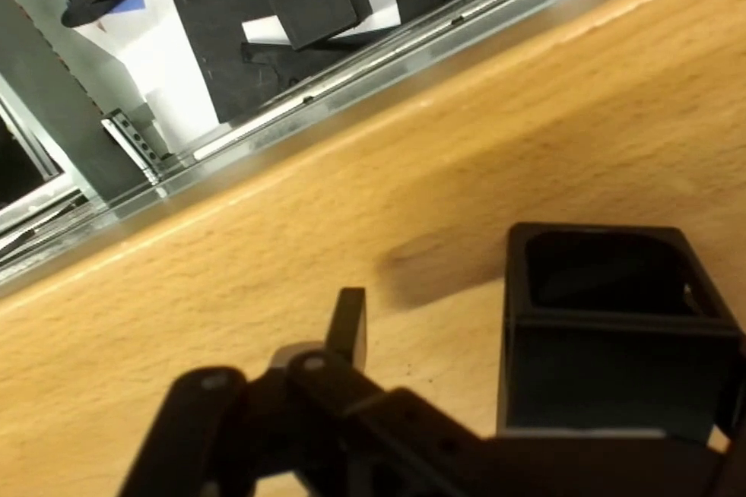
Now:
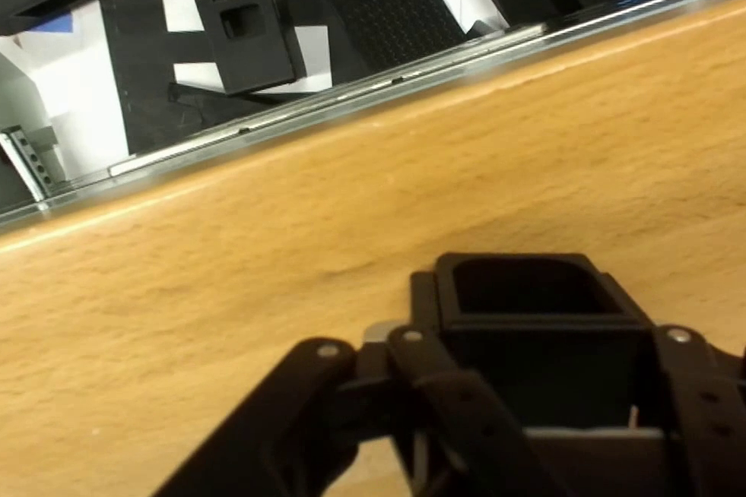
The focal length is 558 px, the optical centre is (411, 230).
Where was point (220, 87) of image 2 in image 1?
[288, 42]
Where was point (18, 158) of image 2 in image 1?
[124, 139]
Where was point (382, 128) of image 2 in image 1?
[430, 107]
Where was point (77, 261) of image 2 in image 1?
[166, 268]
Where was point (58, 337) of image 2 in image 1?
[166, 334]
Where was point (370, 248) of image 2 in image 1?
[436, 231]
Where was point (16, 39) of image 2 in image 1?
[99, 24]
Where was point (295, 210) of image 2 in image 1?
[354, 201]
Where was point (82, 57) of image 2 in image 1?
[159, 30]
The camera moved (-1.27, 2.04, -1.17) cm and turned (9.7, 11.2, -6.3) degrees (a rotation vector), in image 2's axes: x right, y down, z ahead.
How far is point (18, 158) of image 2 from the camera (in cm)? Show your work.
Same point in image 1: (124, 139)
Lens distortion: small
With the camera's turn undone = (124, 139) rotated by (-9.7, -11.2, 6.3) degrees = (-15, 188)
Disparity in x = -15 - 18 = -33 px
Pixels from centre = -15 - 411 = -426 px
Depth = (focal length * move right - pixels from centre * move ahead) / disparity = (558 * (-1.27) - (-426) * (-1.17)) / (-33) = (-708.66 - 498.42) / (-33) = -1207.08 / (-33) = 36.6 cm
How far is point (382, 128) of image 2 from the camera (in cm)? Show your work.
Same point in image 1: (430, 107)
Lens distortion: small
With the camera's turn undone = (430, 107) rotated by (-9.7, -11.2, 6.3) degrees = (329, 200)
Disparity in y = 200 - 128 = 72 px
Pixels from centre = 200 - 230 = -30 px
Depth = (focal length * move down - pixels from centre * move ahead) / disparity = (558 * 2.04 - (-30) * (-1.17)) / 72 = (1138.32 - 35.1) / 72 = 1103.22 / 72 = 15.3 cm
